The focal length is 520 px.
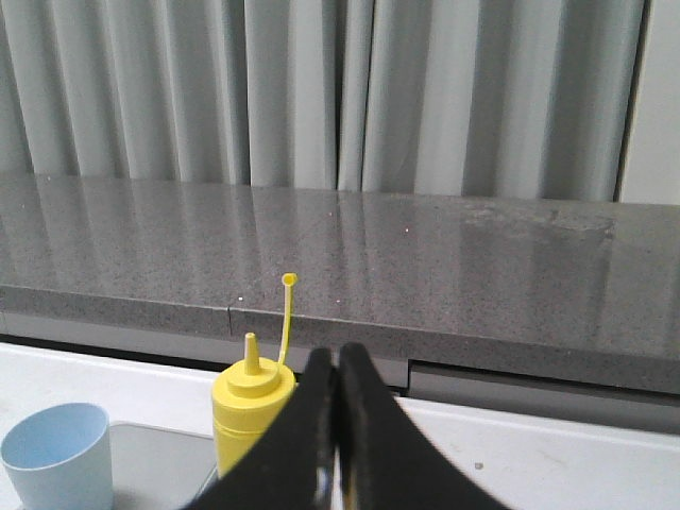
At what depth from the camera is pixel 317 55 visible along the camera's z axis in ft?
3.758

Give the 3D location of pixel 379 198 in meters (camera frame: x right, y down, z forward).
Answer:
(0.095, -0.098, 1.146)

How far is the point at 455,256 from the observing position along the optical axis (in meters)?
0.804

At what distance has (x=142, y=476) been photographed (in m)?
0.470

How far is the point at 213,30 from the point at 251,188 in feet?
1.202

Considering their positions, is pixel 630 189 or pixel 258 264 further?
pixel 630 189

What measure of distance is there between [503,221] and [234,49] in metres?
0.718

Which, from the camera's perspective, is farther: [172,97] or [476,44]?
[172,97]

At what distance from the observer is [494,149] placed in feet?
3.876

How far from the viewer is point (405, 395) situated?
2.104 feet

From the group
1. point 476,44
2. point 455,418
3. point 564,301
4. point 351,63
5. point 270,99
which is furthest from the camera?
point 270,99

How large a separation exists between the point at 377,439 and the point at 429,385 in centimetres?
57.6

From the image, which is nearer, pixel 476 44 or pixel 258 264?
pixel 258 264

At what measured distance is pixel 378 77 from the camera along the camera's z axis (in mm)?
1127

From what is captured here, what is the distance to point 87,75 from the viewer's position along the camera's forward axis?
133.0 centimetres

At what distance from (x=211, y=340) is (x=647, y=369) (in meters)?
0.502

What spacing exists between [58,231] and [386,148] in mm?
688

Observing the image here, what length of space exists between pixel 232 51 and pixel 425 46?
1.432 feet

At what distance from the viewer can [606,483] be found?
0.499 m

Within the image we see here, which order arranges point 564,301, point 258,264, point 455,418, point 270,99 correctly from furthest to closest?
point 270,99 > point 258,264 > point 564,301 > point 455,418

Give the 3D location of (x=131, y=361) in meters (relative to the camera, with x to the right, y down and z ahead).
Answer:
(-0.280, 0.162, 0.719)

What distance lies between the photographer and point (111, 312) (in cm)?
69.6

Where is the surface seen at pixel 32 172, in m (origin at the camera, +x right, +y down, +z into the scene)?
(-0.849, -0.196, 1.473)
